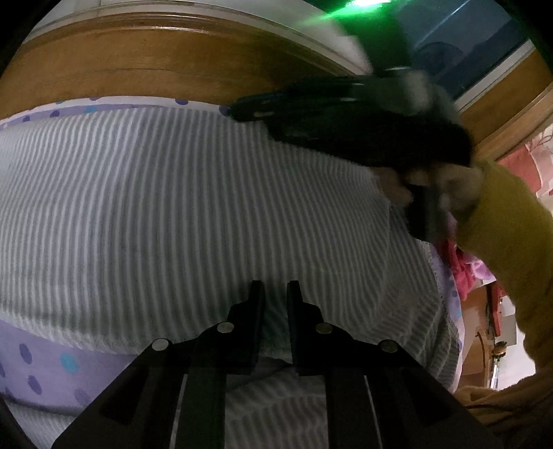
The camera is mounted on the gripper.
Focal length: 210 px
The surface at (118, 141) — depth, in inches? Its depth is about 4.4 in.
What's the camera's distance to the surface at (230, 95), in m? It's roughly 0.161 m from the lens.
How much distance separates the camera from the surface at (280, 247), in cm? About 14.7 cm.
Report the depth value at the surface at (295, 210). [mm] The surface at (295, 210) sits about 162 mm away.
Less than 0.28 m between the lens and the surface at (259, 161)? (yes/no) Yes
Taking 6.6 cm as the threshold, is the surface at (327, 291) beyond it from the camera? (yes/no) Yes
